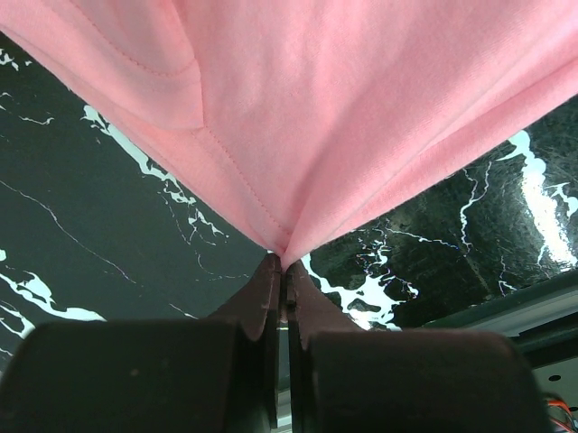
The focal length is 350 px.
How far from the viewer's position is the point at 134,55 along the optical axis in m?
0.118

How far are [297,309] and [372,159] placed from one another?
66mm

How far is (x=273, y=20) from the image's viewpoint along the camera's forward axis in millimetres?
114

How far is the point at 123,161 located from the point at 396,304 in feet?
0.491

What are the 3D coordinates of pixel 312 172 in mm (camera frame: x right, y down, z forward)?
(9, -19, 140)

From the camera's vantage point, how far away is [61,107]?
135 millimetres

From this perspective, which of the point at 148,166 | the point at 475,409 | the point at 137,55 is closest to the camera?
the point at 475,409

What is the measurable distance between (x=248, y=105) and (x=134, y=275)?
0.113 metres

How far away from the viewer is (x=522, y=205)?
148 millimetres

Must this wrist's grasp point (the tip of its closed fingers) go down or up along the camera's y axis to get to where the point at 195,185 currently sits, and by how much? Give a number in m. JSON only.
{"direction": "up", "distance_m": 0.034}

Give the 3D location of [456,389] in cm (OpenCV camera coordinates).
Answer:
(1.4, 1.5, 3.0)

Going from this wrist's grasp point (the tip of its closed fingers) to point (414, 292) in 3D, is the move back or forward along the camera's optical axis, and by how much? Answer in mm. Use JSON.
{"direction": "forward", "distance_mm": 31}

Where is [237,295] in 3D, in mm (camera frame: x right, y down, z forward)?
(-15, 21, 98)

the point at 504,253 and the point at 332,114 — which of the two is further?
the point at 504,253

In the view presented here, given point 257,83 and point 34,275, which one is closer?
point 257,83

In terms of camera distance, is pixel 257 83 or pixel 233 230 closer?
pixel 257 83

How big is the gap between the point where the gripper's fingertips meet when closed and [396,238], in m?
0.053

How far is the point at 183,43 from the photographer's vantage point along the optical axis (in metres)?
0.119

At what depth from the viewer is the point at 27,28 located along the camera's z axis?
110 millimetres

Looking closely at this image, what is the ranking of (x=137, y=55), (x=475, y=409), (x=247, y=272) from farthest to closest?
(x=247, y=272), (x=137, y=55), (x=475, y=409)

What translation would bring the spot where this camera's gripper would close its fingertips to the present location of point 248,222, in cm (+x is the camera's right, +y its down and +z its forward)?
(-1.7, -1.8, 0.9)

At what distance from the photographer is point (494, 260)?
0.166 m

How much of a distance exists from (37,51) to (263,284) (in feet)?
0.360

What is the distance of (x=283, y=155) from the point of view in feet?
0.456

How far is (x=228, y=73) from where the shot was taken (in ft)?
0.407

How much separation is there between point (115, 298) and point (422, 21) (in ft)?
0.646

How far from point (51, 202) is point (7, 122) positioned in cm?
3.8
